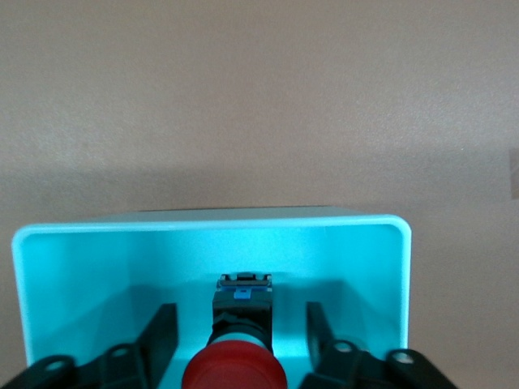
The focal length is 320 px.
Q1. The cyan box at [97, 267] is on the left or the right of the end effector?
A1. Left

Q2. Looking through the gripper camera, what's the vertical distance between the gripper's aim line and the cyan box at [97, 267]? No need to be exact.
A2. 28mm up

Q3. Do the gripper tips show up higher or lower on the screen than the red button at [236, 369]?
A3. Higher

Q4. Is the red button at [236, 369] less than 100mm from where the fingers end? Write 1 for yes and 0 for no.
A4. 1

